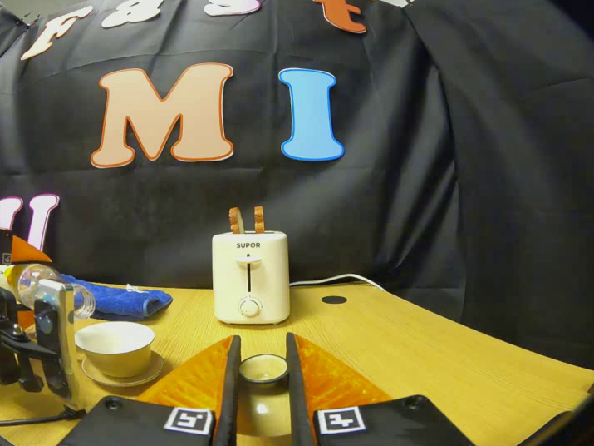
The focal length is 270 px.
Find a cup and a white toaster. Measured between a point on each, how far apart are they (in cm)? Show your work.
Cup: pixel (113, 344), depth ~ 23.6 cm
White toaster: pixel (250, 255), depth ~ 42.6 cm
Difference in the image plane ~ 17.5 cm
Depth difference = 42.6 - 23.6 = 19.0 cm
Distance = sqrt(difference in the image plane**2 + depth difference**2) = sqrt(17.5**2 + 19.0**2) = 25.8 cm
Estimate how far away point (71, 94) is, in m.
0.581
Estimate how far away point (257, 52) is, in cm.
67.3
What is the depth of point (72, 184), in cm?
60.9
